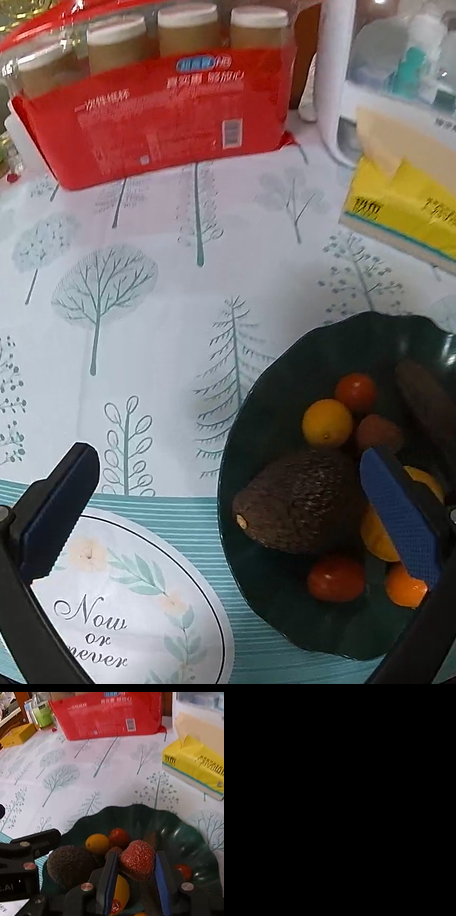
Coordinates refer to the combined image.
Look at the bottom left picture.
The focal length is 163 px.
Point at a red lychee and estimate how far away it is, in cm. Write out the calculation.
Location: (137, 860)
Edge pixels: (127, 875), (152, 846)
Size in the image = √((152 − 127)² + (875 − 846)²) = 38 px
Real size ≈ 2.9 cm
Depth = focal length × real size / size in the image = 163 × 2.9 / 38 = 12.4 cm
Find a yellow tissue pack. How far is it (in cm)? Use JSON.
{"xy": [202, 766], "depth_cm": 24.3}
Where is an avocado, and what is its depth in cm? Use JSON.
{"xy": [69, 866], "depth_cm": 16.4}
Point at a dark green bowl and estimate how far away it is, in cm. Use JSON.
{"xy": [199, 843], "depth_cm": 19.9}
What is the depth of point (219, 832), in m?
0.230
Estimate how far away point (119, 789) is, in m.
0.297
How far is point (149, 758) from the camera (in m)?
0.339
